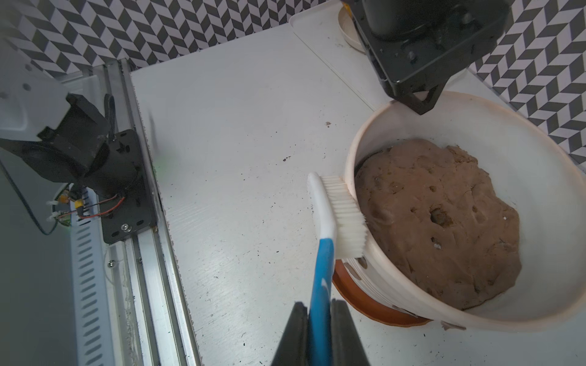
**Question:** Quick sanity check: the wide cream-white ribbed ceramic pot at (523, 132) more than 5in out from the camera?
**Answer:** Yep

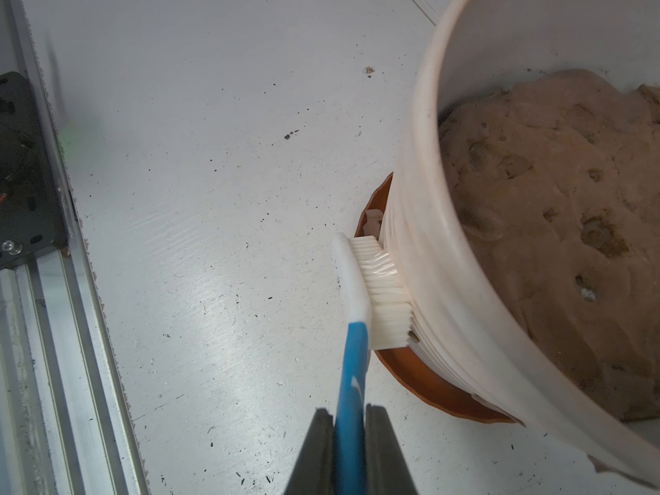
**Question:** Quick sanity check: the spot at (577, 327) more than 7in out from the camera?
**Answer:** Nope

